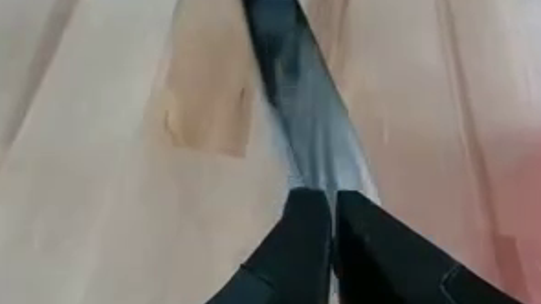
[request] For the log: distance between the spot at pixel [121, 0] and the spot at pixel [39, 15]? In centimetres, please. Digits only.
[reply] 3.8
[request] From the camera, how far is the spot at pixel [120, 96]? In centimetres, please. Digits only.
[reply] 24.7
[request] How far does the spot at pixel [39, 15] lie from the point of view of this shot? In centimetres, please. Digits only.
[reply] 26.8
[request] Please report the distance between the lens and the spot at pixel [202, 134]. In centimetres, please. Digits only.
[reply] 24.2
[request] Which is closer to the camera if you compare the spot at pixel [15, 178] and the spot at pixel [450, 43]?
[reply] spot at pixel [15, 178]
